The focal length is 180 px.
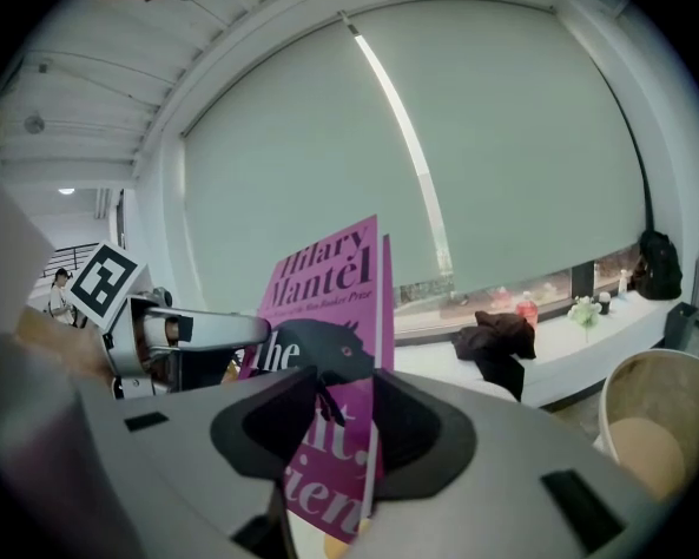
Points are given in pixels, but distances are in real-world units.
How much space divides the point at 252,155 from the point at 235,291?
0.88 meters

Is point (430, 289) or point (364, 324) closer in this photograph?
point (364, 324)

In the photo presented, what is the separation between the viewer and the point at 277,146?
79.7cm

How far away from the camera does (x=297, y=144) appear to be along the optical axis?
0.76m

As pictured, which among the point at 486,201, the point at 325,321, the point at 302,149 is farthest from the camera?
the point at 302,149

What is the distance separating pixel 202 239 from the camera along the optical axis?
1.14m

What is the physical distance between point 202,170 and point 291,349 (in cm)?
170.5

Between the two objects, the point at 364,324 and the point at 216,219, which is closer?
the point at 364,324

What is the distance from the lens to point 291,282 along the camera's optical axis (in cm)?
16.5

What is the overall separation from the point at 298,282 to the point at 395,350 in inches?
33.81

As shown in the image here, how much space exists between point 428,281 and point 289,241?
0.69 metres

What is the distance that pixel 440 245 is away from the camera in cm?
66.1

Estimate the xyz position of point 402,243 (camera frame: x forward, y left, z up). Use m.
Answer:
(0.708, -0.219, 0.149)

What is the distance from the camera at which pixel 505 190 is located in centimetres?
53.3

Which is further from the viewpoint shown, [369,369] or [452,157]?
[452,157]

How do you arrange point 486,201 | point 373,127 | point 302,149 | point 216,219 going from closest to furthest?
point 486,201 < point 373,127 < point 302,149 < point 216,219

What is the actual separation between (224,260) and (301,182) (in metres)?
0.76

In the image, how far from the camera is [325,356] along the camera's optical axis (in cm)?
11.7

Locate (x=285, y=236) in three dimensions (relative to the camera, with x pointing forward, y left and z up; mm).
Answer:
(875, 329, 224)

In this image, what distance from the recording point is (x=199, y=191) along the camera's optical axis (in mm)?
1069

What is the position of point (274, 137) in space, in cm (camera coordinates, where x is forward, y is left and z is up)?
(79.3, 42.0, 79.6)

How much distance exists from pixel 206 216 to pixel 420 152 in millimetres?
1430

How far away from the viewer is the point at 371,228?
150mm
